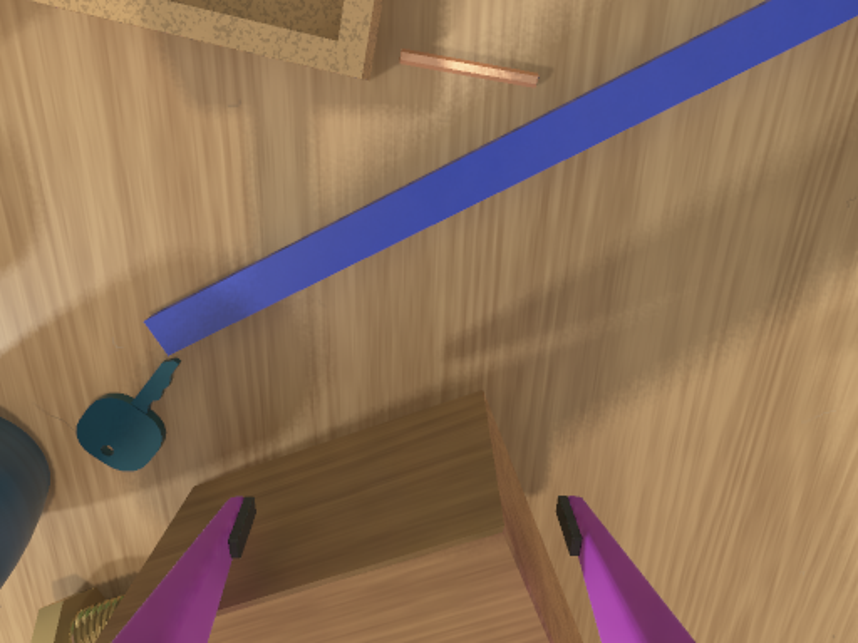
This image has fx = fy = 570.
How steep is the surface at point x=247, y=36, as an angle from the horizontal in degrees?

0 deg

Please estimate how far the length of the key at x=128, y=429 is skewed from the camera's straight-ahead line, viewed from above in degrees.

39 deg

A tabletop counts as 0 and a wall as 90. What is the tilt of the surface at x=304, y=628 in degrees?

0 deg

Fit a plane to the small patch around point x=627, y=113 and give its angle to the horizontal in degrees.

0 deg

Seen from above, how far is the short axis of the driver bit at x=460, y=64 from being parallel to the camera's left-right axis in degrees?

83 deg

